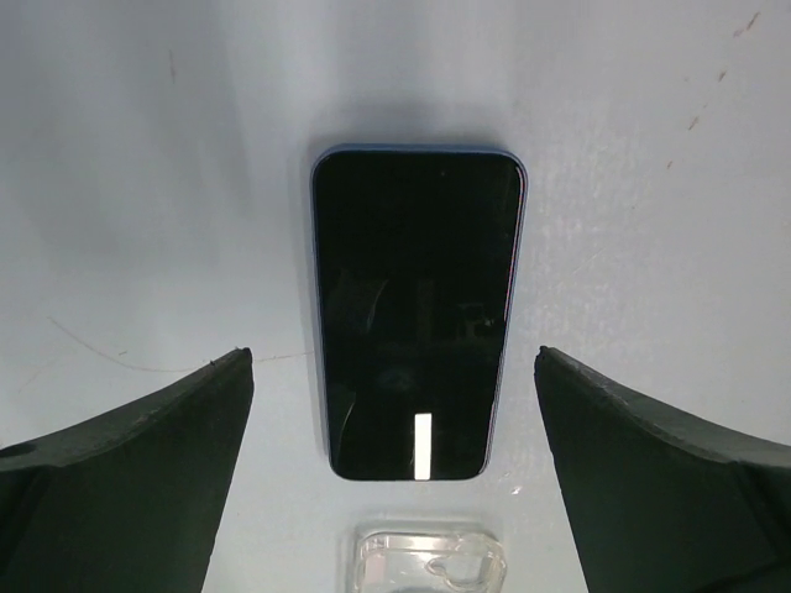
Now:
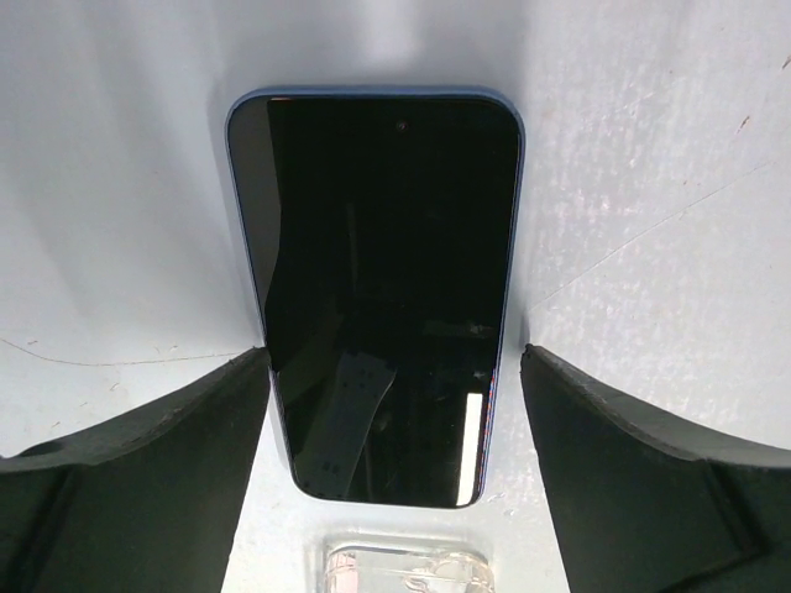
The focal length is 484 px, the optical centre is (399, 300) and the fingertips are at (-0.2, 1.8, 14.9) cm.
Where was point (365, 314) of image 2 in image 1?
[401, 313]
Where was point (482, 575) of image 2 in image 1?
[495, 551]
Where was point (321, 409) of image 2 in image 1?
[359, 396]
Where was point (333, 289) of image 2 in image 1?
[377, 295]
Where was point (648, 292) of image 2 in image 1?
[614, 291]
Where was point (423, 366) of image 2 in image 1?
[445, 354]
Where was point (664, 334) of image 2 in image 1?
[628, 324]
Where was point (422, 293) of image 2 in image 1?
[447, 295]
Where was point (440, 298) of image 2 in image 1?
[461, 299]
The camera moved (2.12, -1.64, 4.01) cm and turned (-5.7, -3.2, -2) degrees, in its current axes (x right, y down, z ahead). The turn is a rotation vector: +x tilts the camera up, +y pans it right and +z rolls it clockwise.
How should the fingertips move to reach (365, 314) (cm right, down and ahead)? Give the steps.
Match in image 1: (401, 313)
Lens distortion: small
Corrected for the turn = (401, 313) rotated by (5.7, 3.2, 2) degrees = (429, 265)
Parallax in x = 429 - 365 = 64 px
Pixels from centre = 429 - 399 = 30 px
Depth = (focal length * move right - pixels from centre * move ahead) / parallax = (484 * 2.12 - 30 * 4.01) / 64 = (1026.08 - 120.3) / 64 = 905.78 / 64 = 14.2 cm
Right of the camera = (x - centre x) * depth / focal length = (365 - 399) * 14.2 / 484 = -1.0 cm
Down from the camera = (y - centre y) * depth / focal length = (314 - 300) * 14.2 / 484 = 0.4 cm
From the fingertips = (right, down, depth) - fingertips = (-1.0, 0.4, 14.2) - (-0.2, 1.8, 14.9) = (-0.8, -1.4, -0.7) cm
Would closing now pinch that exact spot? maybe
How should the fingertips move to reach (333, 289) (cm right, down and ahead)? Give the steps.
Match in image 1: (377, 295)
Lens distortion: small
Corrected for the turn = (377, 295) rotated by (5.7, 3.2, 2) degrees = (405, 246)
Parallax in x = 405 - 333 = 72 px
Pixels from centre = 405 - 399 = 6 px
Depth = (focal length * move right - pixels from centre * move ahead) / parallax = (484 * 2.12 - 6 * 4.01) / 72 = (1026.08 - 24.06) / 72 = 1002.02 / 72 = 13.9 cm
Right of the camera = (x - centre x) * depth / focal length = (333 - 399) * 13.9 / 484 = -1.9 cm
Down from the camera = (y - centre y) * depth / focal length = (289 - 300) * 13.9 / 484 = -0.3 cm
From the fingertips = (right, down, depth) - fingertips = (-1.9, -0.3, 13.9) - (-0.2, 1.8, 14.9) = (-1.7, -2.1, -1.0) cm
Would closing now pinch that exact spot? no
